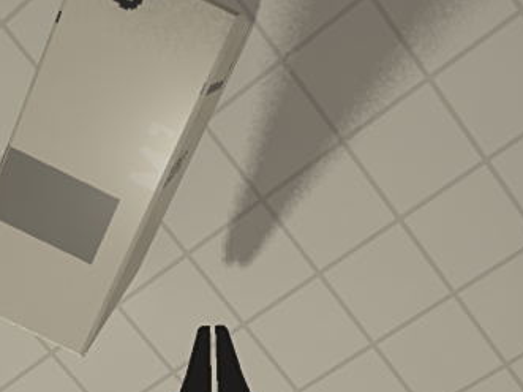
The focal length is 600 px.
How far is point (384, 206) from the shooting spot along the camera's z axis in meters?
0.144

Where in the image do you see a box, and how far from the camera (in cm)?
(98, 147), 9.5 cm

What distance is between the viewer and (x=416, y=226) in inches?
5.71

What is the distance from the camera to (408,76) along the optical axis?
0.138m

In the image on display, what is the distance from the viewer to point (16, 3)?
13.5 cm

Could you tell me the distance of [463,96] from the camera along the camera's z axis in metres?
0.139

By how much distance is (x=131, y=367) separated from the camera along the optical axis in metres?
0.154
